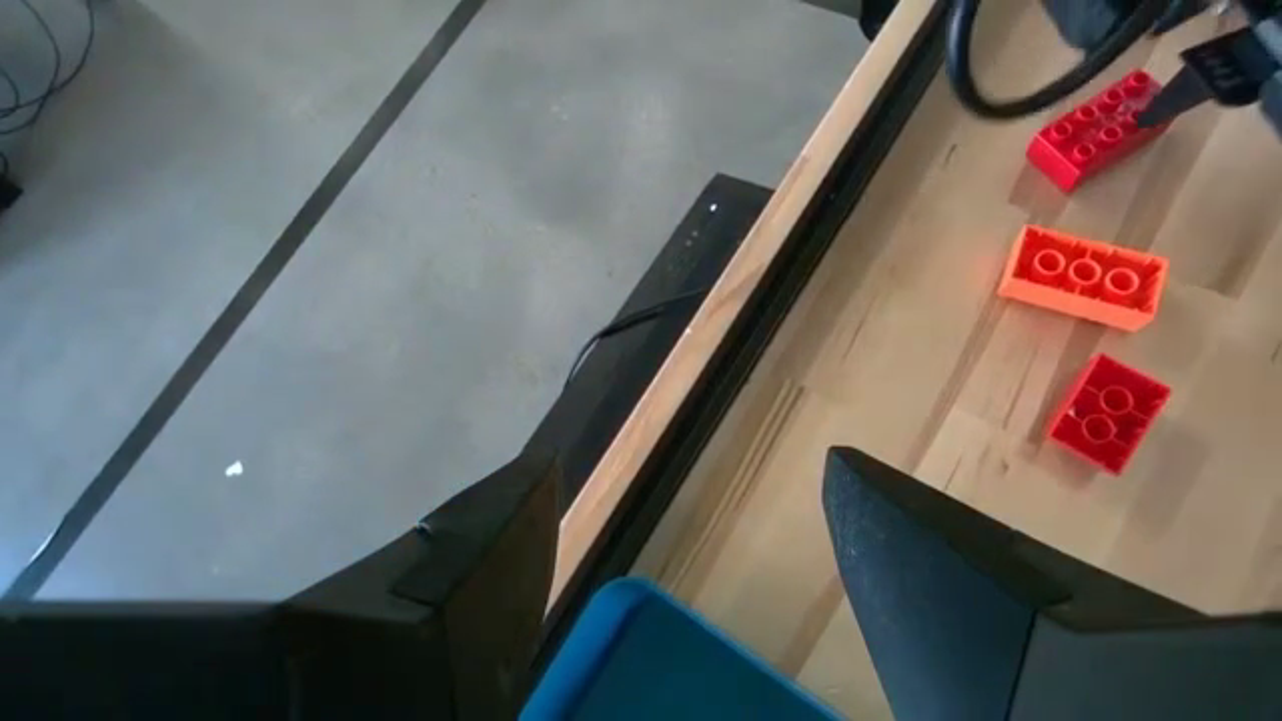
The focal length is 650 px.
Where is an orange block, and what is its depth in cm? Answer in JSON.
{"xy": [1078, 277], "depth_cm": 32.0}
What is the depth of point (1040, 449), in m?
0.31
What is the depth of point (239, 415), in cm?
151.1
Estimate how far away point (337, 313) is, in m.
1.54
